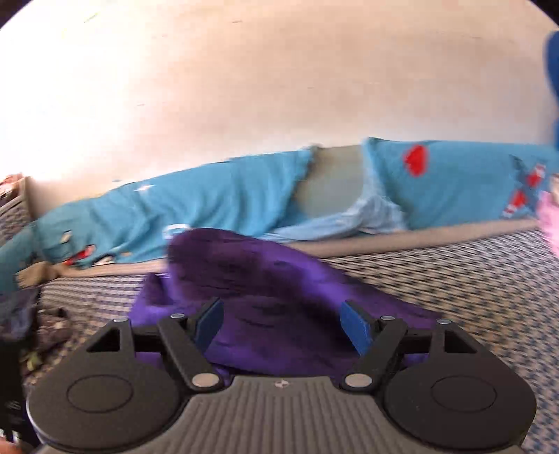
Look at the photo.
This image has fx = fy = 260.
Give me the depth of the spot at (115, 252). Answer in a sentence. -> The camera's distance to the spot at (115, 252) comes out to 516 millimetres.
What's the depth to the spot at (137, 68)? Answer in a sentence. -> The z-distance from the camera to the spot at (137, 68) is 426 millimetres.
Give me the range from the camera to the spot at (431, 263). Answer in a sentence. -> The camera's distance to the spot at (431, 263) comes out to 370 millimetres.
Give the depth of the spot at (340, 156) relative to the camera. Answer in a sentence. -> The distance between the lens and the spot at (340, 156) is 436 millimetres.
In this picture, how far from the camera is the spot at (91, 160)? Answer in a sentence. -> The range from the camera to the spot at (91, 160) is 540 millimetres.
